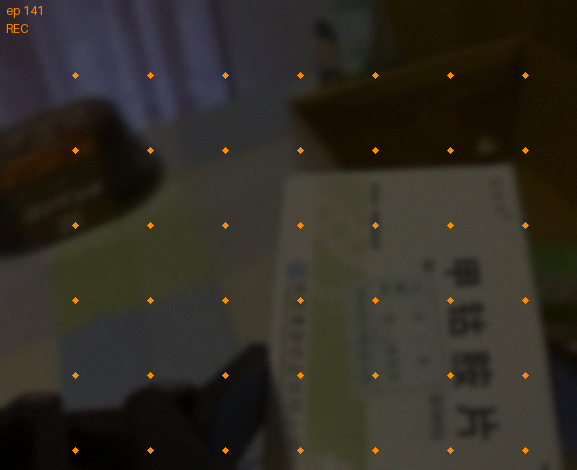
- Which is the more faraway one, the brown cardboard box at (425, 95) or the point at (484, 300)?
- The brown cardboard box at (425, 95).
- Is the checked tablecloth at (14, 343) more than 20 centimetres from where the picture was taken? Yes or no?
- Yes.
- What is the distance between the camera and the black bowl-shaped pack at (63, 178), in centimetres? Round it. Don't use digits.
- Fifty-five centimetres.
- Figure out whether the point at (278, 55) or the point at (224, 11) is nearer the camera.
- The point at (278, 55).
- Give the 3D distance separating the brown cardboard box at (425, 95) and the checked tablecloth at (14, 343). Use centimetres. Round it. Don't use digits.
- Forty centimetres.
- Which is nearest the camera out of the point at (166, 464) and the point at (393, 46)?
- The point at (166, 464).
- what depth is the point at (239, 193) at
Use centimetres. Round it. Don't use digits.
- Fifty-nine centimetres.
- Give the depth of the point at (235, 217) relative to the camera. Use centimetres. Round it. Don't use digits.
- Fifty-six centimetres.
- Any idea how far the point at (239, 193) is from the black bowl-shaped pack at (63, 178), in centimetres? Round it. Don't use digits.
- Seventeen centimetres.
